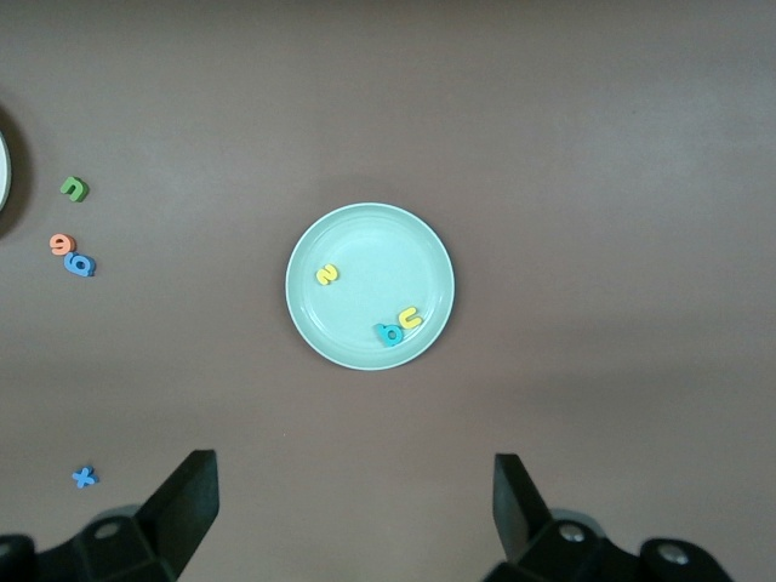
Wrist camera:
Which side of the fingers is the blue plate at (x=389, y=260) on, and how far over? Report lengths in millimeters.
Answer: right: 13 millimeters
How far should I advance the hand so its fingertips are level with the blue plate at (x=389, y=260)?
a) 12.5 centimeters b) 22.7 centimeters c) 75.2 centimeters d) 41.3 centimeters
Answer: d
